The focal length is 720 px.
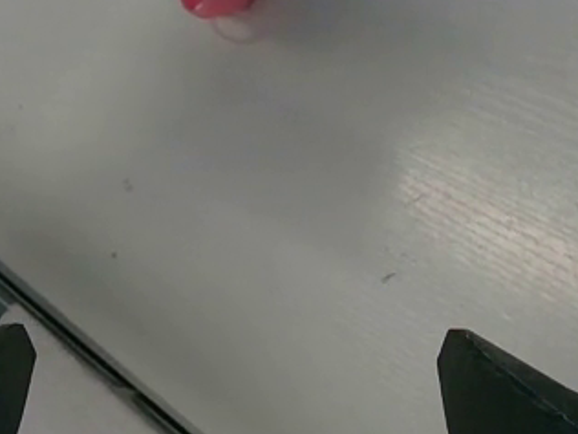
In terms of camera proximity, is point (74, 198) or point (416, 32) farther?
point (74, 198)

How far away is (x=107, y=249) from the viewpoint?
39.7 cm

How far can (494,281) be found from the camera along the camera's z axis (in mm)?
288

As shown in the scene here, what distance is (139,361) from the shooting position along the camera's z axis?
0.369 m

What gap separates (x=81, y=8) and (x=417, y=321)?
11.69 inches

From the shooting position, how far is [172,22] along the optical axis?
409 mm

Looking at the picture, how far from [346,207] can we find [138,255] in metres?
0.124

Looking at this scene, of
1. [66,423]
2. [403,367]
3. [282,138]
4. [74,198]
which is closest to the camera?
[403,367]

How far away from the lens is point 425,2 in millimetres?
333

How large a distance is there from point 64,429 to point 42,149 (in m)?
0.172

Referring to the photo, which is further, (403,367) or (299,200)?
(299,200)

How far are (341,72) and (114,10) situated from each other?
169 millimetres

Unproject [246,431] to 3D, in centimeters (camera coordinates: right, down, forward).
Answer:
(-2.0, 10.0, 32.9)

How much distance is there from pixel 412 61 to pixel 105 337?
0.214 m

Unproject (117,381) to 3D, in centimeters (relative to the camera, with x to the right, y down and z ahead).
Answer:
(-9.2, 8.8, 37.6)

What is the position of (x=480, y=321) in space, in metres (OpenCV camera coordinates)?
(0.076, 0.042, 0.288)

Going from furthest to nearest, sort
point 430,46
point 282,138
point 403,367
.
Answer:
1. point 282,138
2. point 430,46
3. point 403,367

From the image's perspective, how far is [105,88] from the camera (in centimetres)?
42.6

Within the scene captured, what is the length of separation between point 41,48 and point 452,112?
0.284 metres

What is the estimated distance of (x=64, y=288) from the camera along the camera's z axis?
407mm

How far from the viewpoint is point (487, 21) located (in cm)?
31.6

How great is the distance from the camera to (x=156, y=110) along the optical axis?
40.1cm

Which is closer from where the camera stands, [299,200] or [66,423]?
[299,200]
